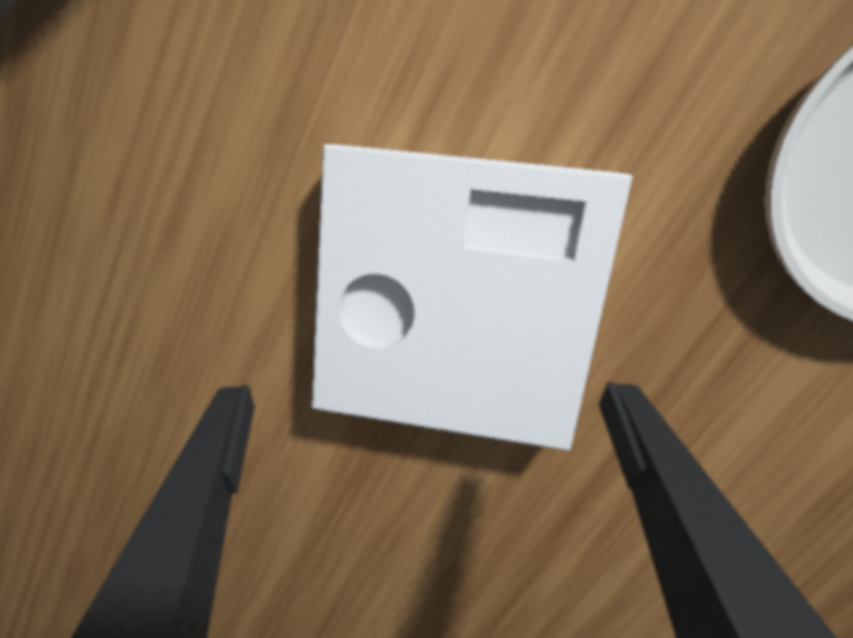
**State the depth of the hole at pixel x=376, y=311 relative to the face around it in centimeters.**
0.7

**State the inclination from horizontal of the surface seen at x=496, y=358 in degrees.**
0

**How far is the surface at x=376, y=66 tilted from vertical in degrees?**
90

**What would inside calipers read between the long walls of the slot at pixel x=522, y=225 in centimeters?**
1.5

